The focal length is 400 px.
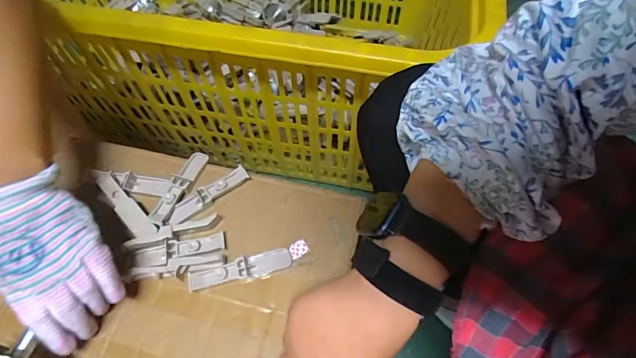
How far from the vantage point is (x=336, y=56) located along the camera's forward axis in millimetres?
430

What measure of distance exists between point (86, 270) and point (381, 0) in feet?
2.92

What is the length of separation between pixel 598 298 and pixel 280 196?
31.2 cm

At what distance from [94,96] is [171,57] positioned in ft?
0.82

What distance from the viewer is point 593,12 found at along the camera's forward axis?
242 mm

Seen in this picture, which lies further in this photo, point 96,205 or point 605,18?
point 96,205

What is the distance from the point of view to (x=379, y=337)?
0.27 metres

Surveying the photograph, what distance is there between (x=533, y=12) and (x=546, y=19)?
0.046 ft

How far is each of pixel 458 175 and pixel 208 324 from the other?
0.26 m

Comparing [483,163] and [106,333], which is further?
[106,333]

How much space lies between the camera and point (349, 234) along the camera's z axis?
0.41 meters

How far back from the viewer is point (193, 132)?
0.72 meters

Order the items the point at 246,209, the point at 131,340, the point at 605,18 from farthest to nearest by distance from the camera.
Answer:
the point at 246,209 → the point at 131,340 → the point at 605,18

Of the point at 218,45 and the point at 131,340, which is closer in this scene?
the point at 131,340

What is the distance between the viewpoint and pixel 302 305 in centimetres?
29.8

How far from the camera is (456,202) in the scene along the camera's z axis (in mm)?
275

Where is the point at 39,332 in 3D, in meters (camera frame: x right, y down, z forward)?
(-0.230, 0.127, 0.327)

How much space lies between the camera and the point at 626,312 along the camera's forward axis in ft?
1.05

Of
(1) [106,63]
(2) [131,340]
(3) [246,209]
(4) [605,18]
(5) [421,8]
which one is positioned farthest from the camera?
(5) [421,8]

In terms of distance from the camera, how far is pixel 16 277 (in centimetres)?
31.1

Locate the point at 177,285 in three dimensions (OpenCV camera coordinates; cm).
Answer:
(-13.9, 10.4, 38.9)

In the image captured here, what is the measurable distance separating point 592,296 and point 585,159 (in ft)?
0.47

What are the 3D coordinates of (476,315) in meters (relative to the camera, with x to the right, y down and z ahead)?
(0.154, 0.132, 0.383)
